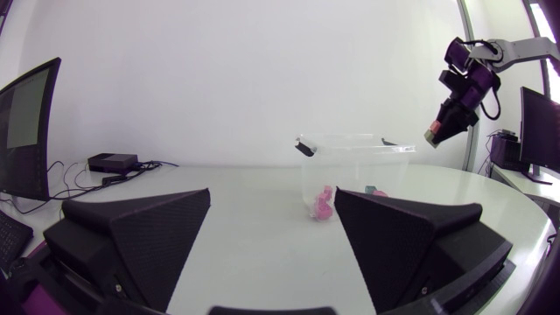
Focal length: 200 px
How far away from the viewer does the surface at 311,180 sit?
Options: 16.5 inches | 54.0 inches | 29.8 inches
16.5 inches
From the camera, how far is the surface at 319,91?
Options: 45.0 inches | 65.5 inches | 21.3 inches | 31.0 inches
31.0 inches
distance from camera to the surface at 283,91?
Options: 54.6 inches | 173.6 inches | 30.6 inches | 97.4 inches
30.6 inches
